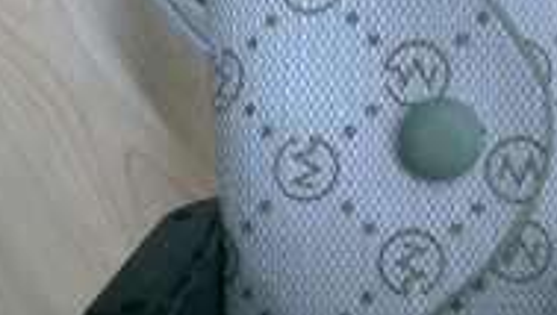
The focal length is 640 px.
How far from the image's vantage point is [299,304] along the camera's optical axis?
0.262 feet

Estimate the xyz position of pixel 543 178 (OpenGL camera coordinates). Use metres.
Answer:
(0.033, -0.003, -0.077)

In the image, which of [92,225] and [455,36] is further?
[92,225]

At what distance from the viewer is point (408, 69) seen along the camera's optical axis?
79 mm

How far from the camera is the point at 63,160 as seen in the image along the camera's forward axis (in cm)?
22.4

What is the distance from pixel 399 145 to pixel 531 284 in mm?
24

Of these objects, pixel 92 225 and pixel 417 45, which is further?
pixel 92 225

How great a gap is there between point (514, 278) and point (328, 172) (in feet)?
0.089

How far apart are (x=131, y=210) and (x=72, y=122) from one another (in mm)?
35

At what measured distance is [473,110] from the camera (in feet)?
0.255

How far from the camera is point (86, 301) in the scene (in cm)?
22.1

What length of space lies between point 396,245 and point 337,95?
0.065 ft

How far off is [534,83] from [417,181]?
0.76 inches

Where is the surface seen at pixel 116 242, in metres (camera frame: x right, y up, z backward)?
(-0.054, -0.029, -0.224)

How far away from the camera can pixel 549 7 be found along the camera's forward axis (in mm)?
78

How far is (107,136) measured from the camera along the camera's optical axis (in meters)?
0.226

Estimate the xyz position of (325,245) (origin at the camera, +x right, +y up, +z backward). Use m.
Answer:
(0.006, -0.011, -0.079)

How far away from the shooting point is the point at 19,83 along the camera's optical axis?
0.224 metres

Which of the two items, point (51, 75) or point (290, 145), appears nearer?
point (290, 145)

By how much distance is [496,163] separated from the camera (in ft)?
0.254
